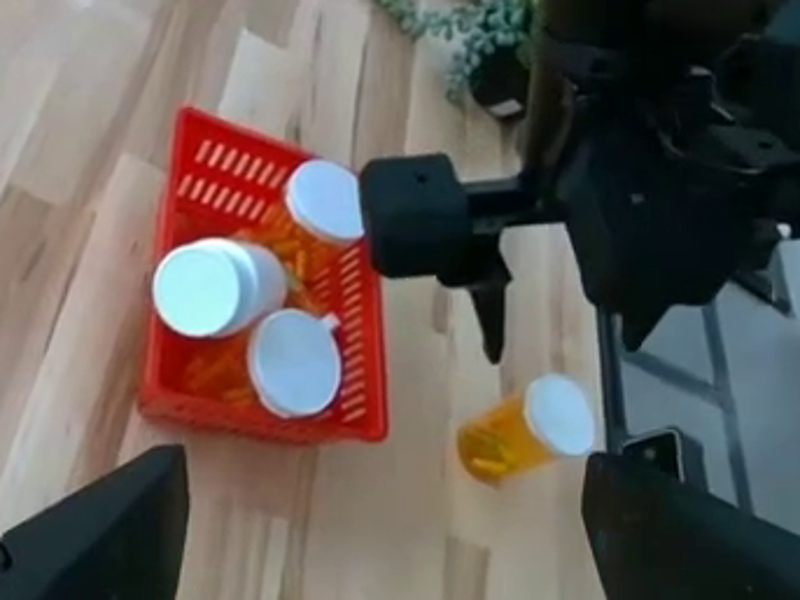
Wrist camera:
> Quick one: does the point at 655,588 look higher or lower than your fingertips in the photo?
lower
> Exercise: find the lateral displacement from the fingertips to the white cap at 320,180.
15 millimetres to the left
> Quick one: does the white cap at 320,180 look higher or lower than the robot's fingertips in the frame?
higher
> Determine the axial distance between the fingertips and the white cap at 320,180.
roughly 280 millimetres
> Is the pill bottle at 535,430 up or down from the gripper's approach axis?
down
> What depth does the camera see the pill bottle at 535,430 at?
roughly 393 millimetres
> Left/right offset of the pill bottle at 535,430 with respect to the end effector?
96 millimetres to the right
